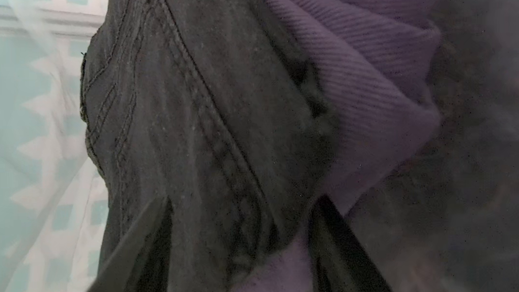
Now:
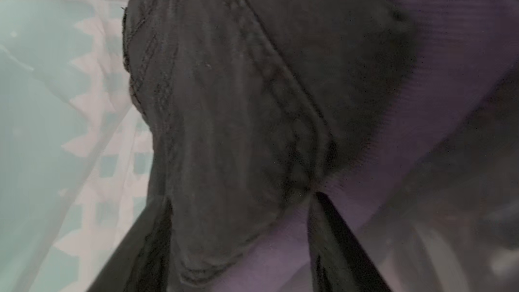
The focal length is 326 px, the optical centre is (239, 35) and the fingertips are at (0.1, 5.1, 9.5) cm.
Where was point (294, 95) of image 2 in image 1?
[241, 173]
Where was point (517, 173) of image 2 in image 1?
[444, 249]
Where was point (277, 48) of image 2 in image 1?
[226, 124]
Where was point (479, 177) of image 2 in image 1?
[414, 250]
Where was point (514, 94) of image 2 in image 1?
[439, 174]
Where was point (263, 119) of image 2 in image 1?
[211, 196]
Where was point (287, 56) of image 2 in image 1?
[235, 133]
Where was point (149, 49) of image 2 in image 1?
[107, 100]
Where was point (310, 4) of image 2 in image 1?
[250, 90]
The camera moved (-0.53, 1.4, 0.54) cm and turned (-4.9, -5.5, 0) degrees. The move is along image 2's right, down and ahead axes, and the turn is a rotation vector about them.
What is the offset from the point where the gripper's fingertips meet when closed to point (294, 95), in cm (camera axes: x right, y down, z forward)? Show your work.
In image 1: (241, 173)
Lens distortion: small, but non-square pixels can throw off triangulation
Depth by eye ≈ 9.1 cm
Right of the camera = (x - centre x) × depth / focal length = (294 - 239) × 9.1 / 326 = 1.5 cm
Down from the camera = (y - centre y) × depth / focal length = (95 - 35) × 9.1 / 326 = 1.7 cm
Offset = (right, down, depth) - fingertips = (1.5, 1.7, 9.1) - (0.1, 5.1, 9.5) = (1.4, -3.4, -0.4) cm
Between the fingers? no
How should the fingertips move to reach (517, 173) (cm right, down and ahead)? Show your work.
In image 1: (444, 249)
Lens distortion: small, but non-square pixels can throw off triangulation
Depth by eye ≈ 7.9 cm
Right of the camera ≈ 6.8 cm
Down from the camera ≈ 3.1 cm
Offset = (right, down, depth) - fingertips = (6.8, 3.1, 7.9) - (0.1, 5.1, 9.5) = (6.7, -2.0, -1.6) cm
Between the fingers? no
